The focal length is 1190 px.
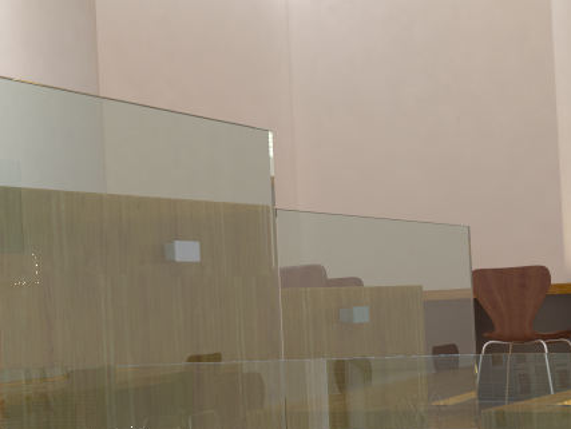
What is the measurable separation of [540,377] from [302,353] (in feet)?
3.23

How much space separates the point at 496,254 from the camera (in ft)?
27.1

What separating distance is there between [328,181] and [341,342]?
6373 millimetres

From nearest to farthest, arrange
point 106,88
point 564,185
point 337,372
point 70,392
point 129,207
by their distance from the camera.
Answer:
1. point 70,392
2. point 129,207
3. point 337,372
4. point 564,185
5. point 106,88

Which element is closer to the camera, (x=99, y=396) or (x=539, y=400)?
(x=99, y=396)

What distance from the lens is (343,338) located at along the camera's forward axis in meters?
2.76

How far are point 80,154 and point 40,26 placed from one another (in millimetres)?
2795

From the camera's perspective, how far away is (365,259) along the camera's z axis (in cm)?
289

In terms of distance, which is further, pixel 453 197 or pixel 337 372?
pixel 453 197

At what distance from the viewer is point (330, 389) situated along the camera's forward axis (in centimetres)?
269

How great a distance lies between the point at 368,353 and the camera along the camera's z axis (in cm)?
287

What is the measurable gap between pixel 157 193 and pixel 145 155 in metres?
0.07

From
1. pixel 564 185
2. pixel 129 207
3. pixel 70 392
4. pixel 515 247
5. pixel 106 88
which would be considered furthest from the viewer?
pixel 515 247

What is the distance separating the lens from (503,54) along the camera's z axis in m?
8.30

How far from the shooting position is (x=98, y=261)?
6.66 feet

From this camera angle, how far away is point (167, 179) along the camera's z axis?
2.22 m

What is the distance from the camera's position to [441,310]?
10.7ft

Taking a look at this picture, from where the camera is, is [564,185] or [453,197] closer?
[564,185]

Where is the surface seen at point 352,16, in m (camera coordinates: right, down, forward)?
(0.51, -1.49, 9.03)

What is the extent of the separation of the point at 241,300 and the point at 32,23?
260 cm

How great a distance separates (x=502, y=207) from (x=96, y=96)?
6455mm

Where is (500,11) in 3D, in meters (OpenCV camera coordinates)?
(1.50, -1.41, 8.33)

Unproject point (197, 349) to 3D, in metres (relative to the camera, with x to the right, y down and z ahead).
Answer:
(-0.17, 0.26, 2.26)
